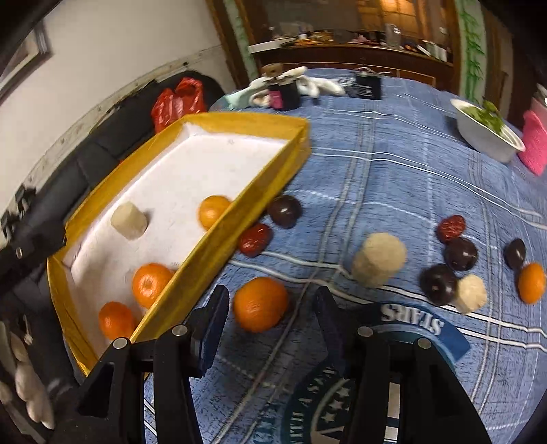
With y measured downward from the top of the image, whose center has the lower y number, the dark plum or the loose orange at <261, 304>?

the dark plum

To make the loose orange at <261, 304> as far from the camera as the dark plum, which way would the loose orange at <261, 304> need to move, toward the camera or away from the camera?

away from the camera

